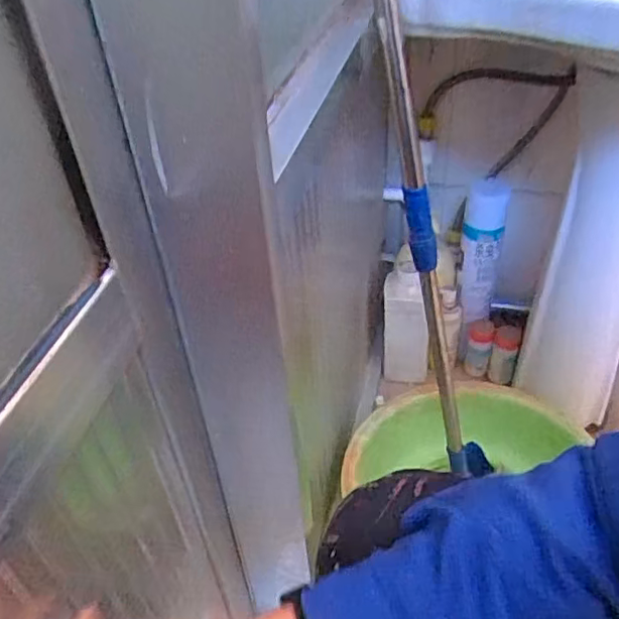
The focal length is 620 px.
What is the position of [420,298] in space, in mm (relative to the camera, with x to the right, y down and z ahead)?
(181, -17, 1015)

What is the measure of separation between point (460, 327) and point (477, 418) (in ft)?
0.569

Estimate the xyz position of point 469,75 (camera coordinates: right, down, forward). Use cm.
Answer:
(23.3, -34.1, 90.9)

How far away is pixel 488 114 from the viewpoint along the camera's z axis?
1.029 m

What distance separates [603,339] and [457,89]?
448mm

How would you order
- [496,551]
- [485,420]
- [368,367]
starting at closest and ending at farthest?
1. [496,551]
2. [485,420]
3. [368,367]

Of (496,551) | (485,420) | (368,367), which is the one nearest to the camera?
(496,551)

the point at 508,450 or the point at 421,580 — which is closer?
the point at 421,580

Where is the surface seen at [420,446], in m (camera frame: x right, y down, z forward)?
(0.172, 0.211, 0.963)

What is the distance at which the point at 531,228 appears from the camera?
1038 mm

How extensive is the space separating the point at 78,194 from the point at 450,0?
0.407 metres

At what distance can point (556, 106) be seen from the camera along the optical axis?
994 millimetres

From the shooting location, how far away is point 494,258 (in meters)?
1.029

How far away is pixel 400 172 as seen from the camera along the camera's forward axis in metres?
1.042

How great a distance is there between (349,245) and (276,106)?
27.06 inches

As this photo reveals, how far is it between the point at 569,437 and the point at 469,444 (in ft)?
0.509

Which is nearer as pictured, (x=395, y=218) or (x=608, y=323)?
(x=608, y=323)

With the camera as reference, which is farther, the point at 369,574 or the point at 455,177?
the point at 455,177

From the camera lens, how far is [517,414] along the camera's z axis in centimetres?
96.9

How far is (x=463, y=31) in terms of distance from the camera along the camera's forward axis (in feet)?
2.012

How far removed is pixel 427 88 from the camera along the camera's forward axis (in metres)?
0.880

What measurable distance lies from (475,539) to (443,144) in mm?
806

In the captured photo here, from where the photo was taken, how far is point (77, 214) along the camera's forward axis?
355 mm
